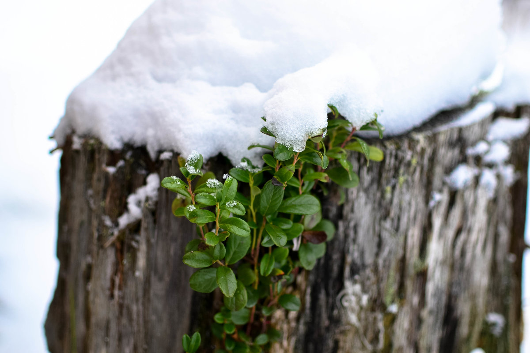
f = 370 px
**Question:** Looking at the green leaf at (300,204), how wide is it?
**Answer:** roughly 1.0 centimeters

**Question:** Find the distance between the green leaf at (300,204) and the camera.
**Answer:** roughly 19.1 centimeters

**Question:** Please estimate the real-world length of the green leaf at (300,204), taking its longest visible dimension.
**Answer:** roughly 2.1 centimeters

